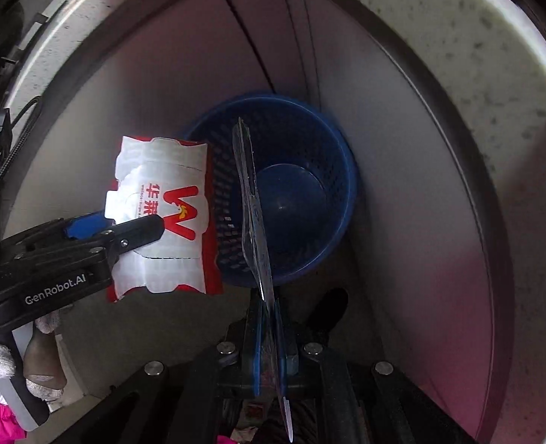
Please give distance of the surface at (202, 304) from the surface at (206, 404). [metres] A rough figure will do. 0.59 metres
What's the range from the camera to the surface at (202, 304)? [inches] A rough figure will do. 23 inches
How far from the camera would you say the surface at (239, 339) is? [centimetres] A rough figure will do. 8 centimetres
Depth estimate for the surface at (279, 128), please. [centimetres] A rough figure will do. 32 centimetres
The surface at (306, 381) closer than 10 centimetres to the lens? Yep
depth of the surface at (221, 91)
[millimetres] 241 millimetres
